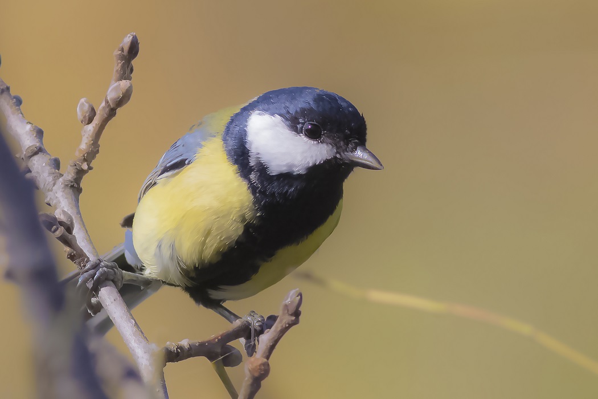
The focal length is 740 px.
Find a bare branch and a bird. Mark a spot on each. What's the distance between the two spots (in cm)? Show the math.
Bare branch: pixel (103, 110), depth ~ 15.7 cm
Bird: pixel (241, 199), depth ~ 16.8 cm
Difference in the image plane ~ 3.4 cm
Depth difference = 16.8 - 15.7 = 1.1 cm
Total distance = sqrt(difference in the image plane**2 + depth difference**2) = sqrt(3.4**2 + 1.1**2) = 3.6 cm
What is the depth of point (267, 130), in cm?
17.5
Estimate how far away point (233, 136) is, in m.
0.179
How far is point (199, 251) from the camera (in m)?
0.172
